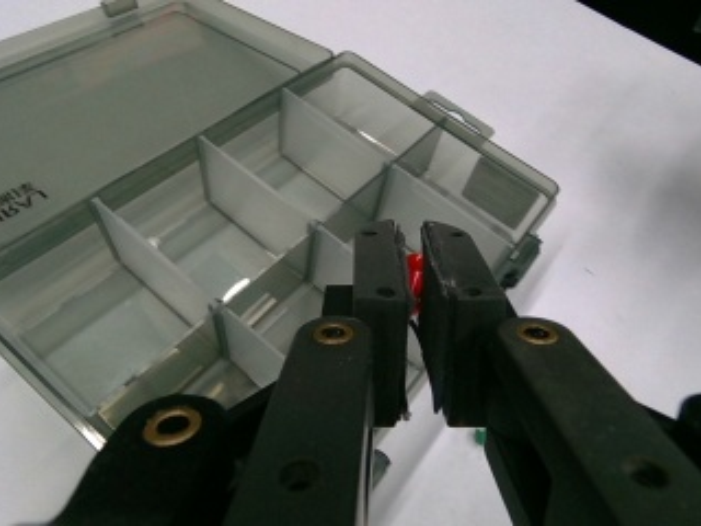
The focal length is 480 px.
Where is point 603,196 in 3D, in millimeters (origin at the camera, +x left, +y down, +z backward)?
(-154, -41, -279)

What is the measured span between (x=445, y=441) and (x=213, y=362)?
9.6 centimetres

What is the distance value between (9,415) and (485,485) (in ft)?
0.565

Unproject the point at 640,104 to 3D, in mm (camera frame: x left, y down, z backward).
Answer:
(-218, -119, -341)

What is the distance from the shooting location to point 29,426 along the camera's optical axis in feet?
0.555

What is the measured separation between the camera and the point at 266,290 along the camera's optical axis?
0.184 m

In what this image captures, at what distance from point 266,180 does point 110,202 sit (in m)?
0.079

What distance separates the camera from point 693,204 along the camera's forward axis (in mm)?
288

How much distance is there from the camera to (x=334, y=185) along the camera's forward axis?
0.797ft

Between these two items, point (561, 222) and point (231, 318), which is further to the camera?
point (561, 222)

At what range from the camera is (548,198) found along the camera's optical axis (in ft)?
0.704

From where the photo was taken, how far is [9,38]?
0.260 meters

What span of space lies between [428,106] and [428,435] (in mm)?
153

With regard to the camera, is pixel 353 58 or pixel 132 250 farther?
pixel 353 58

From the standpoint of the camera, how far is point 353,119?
0.891ft

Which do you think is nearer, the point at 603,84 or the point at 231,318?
the point at 231,318

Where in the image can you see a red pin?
(415, 275)

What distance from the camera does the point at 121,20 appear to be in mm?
287
